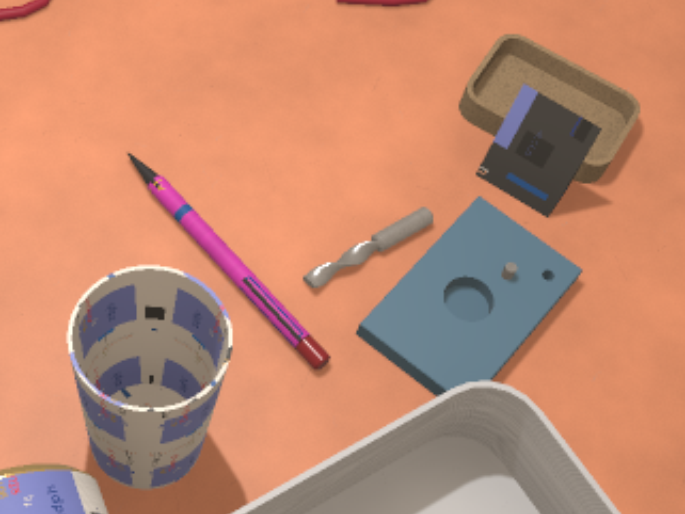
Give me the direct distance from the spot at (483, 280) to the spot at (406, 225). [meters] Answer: 0.047
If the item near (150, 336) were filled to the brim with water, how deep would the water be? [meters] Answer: 0.094
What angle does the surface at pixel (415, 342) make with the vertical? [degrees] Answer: 90
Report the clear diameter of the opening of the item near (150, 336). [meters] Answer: 0.060
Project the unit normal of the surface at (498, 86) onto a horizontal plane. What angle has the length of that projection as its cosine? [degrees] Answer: 90
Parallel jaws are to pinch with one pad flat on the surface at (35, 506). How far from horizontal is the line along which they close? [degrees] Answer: 70
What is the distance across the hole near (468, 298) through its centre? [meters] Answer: 0.025
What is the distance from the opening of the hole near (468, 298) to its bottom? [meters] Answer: 0.009
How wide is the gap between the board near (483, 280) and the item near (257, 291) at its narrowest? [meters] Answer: 0.020
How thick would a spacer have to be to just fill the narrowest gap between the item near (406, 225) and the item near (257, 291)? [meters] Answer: 0.018
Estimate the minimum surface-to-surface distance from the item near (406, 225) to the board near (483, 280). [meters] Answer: 0.009
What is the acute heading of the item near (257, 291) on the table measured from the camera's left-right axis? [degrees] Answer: 48
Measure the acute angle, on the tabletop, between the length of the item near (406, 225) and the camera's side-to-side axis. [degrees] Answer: 37
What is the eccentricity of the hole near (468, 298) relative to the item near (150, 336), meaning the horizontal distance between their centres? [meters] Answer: 0.169
